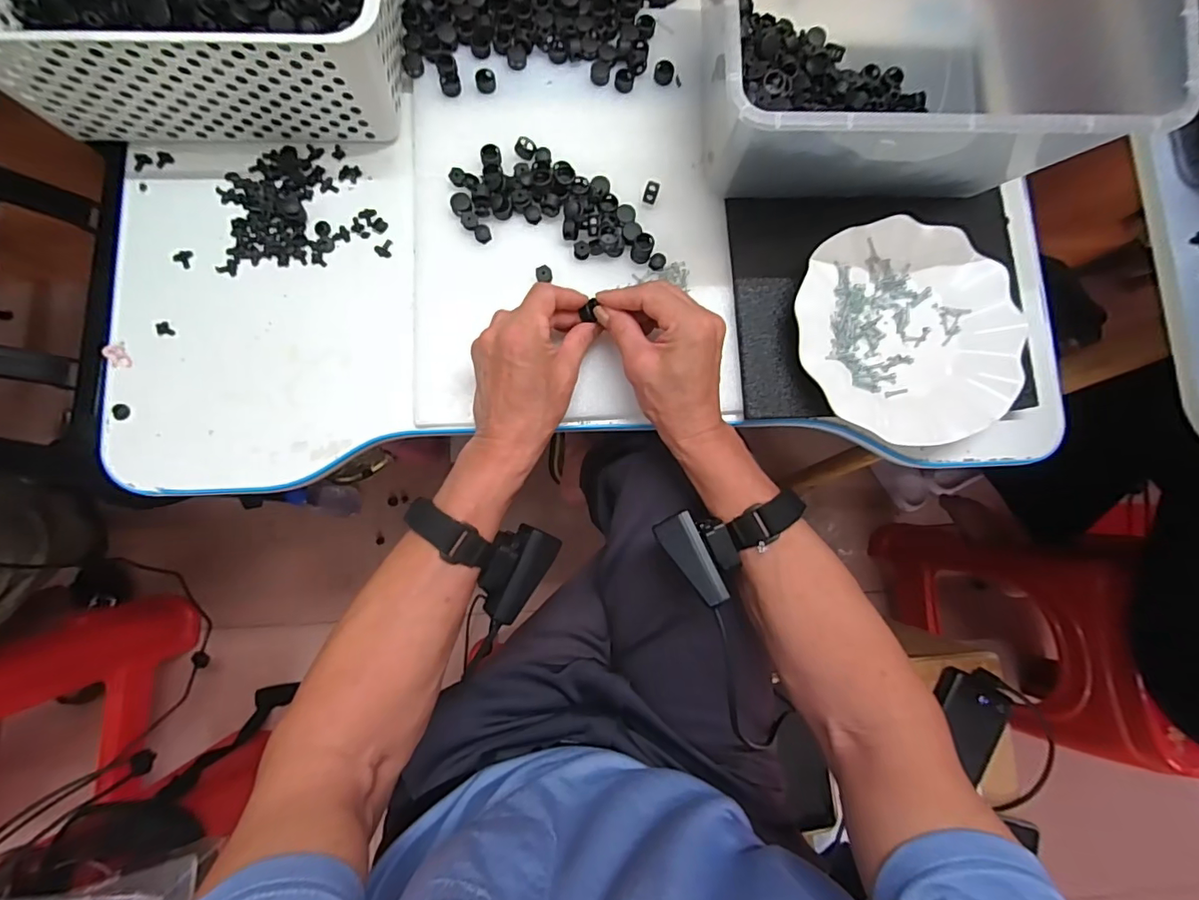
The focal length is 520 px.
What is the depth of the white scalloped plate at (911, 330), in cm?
43.2
